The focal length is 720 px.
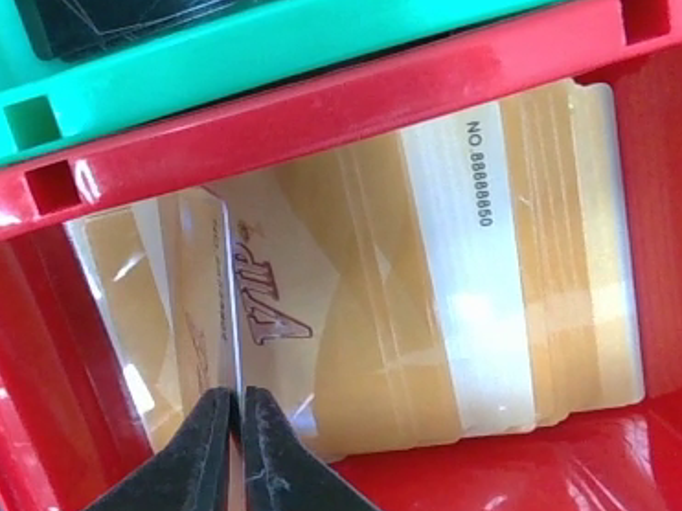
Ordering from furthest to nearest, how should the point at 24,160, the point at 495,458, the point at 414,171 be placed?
the point at 495,458, the point at 414,171, the point at 24,160

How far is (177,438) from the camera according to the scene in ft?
0.357

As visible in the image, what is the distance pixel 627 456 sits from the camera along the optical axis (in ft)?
0.614

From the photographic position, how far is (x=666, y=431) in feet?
0.628

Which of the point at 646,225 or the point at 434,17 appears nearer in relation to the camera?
the point at 434,17

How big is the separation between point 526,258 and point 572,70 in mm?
76

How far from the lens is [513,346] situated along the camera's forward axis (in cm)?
18.8

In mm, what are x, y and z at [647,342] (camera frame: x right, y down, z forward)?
(78, 23, 196)

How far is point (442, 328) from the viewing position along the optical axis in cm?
18.4

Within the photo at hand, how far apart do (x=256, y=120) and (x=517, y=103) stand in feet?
0.281

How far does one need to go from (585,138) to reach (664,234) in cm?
2.9

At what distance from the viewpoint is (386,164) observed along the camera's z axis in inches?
6.75

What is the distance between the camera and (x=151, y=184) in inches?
4.17

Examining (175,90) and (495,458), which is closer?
(175,90)

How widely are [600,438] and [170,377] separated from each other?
0.115 meters

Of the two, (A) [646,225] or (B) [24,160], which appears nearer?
(B) [24,160]

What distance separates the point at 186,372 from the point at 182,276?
27 millimetres

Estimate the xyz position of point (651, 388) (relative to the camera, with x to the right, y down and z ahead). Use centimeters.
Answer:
(8.1, 3.5, 19.9)

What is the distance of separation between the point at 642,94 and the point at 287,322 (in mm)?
97

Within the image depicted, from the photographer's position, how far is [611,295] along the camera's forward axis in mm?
191

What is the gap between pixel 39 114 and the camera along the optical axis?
0.102 m

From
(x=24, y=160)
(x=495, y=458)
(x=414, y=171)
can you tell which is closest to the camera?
(x=24, y=160)

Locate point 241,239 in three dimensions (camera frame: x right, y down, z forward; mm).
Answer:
(-25, -4, 177)
